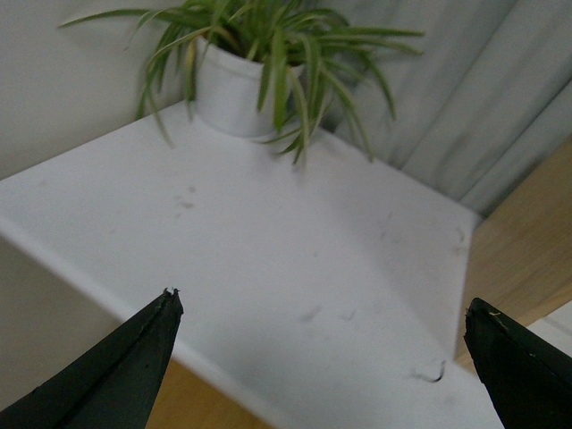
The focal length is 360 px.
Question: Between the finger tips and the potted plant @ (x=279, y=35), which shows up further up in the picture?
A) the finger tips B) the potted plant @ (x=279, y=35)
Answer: B

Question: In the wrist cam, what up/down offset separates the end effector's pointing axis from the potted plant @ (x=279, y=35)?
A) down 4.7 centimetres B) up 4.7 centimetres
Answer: B

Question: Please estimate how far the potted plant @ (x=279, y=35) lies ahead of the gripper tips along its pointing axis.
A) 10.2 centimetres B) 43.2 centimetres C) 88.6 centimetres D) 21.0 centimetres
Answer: B

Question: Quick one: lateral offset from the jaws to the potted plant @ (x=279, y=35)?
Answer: left 1.6 centimetres

